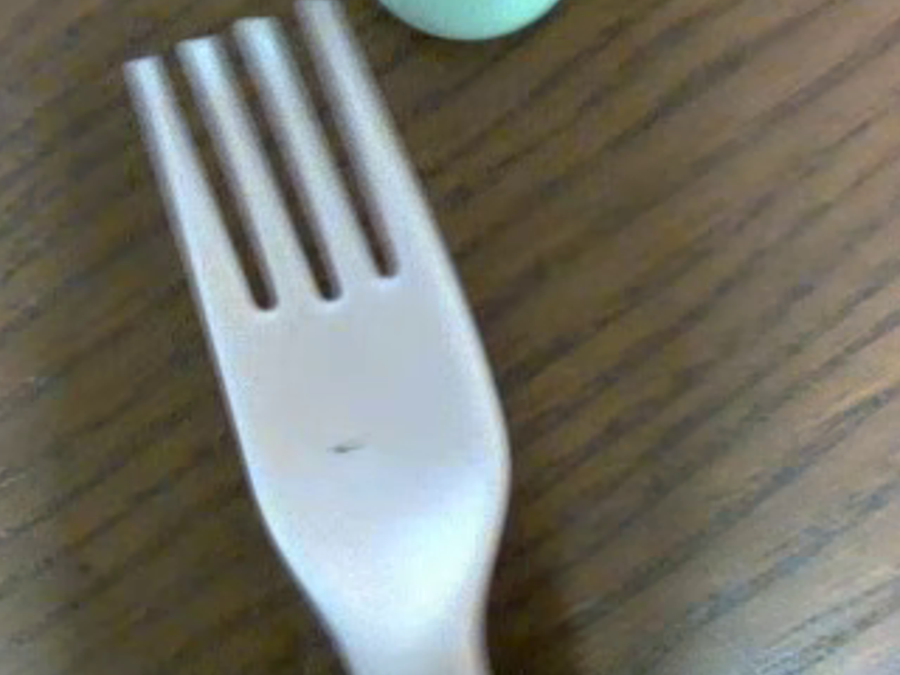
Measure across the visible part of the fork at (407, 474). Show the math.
True span ≈ 2.2 cm
Endpoints: (266, 518), (508, 444)
Span in pixels = √((508 − 266)² + (518 − 444)²) = 253 px
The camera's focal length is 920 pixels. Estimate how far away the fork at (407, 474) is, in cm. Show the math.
Depth = focal length × true span ÷ span in pixels = 920 × 2.2 ÷ 253 = 8.0 cm
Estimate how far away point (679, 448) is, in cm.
9.2
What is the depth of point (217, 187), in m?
0.089
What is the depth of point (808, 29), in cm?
8.6
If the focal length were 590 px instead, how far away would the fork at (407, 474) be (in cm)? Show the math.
Depth = focal length × true span ÷ span in pixels = 590 × 2.2 ÷ 253 = 5.1 cm
